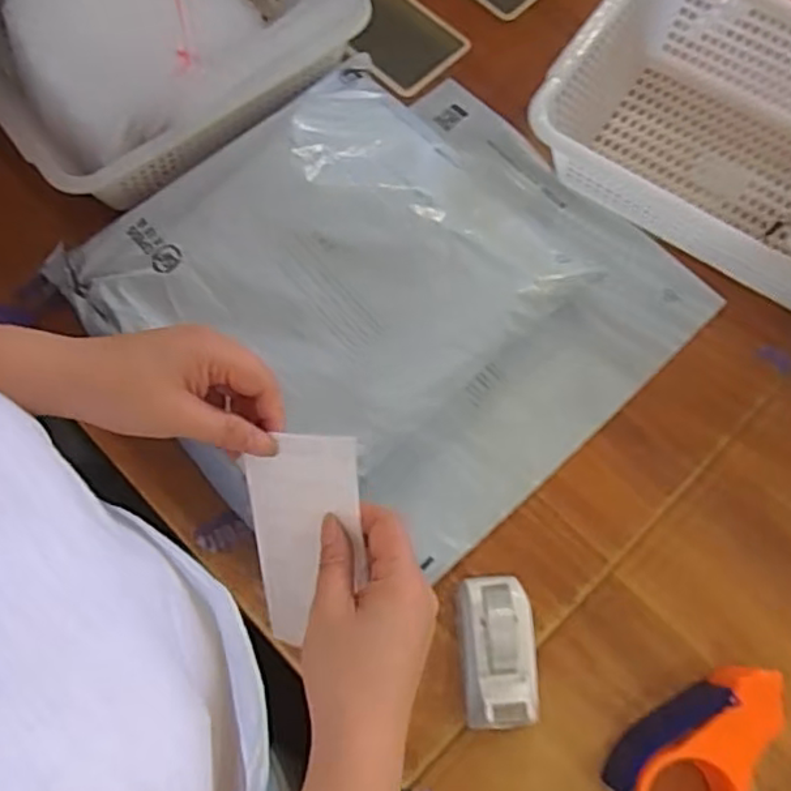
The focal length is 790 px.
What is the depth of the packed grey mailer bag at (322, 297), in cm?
71.3
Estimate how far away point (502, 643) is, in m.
0.594
